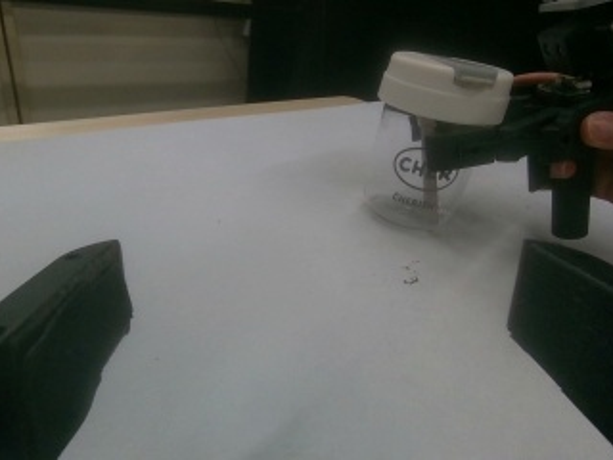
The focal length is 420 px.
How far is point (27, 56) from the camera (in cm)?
128.5
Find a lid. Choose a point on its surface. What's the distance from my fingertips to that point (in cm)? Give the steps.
Where the fingertips would meet: at (311, 258), depth ~ 11.4 cm
Lid: at (449, 91), depth ~ 25.1 cm
Ahead = object depth - fingertip depth = 25.1 - 11.4 = 13.7 cm
Right of the fingertips ~ 9.5 cm
Down from the fingertips ~ -9.2 cm
Total distance = sqrt(ahead**2 + right**2 + down**2) = sqrt(13.7**2 + 9.5**2 + (-9.2)**2) = 19.0 cm
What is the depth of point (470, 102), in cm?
25.1
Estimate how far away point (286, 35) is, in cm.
150.7
